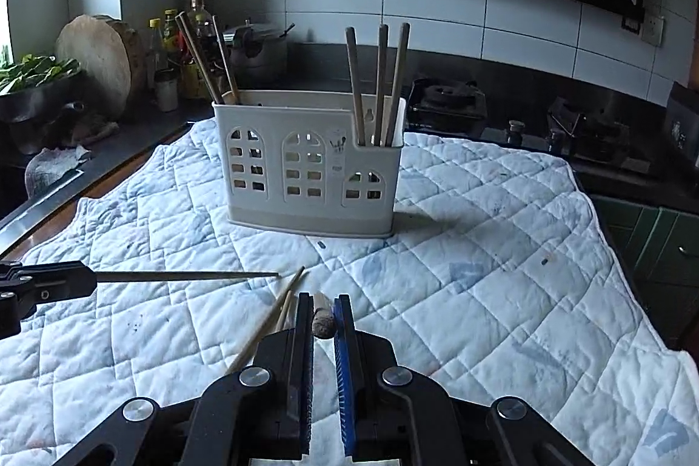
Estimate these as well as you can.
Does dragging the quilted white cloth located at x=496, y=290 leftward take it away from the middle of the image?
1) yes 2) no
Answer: 2
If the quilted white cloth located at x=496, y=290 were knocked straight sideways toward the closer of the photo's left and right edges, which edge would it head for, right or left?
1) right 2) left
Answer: 1
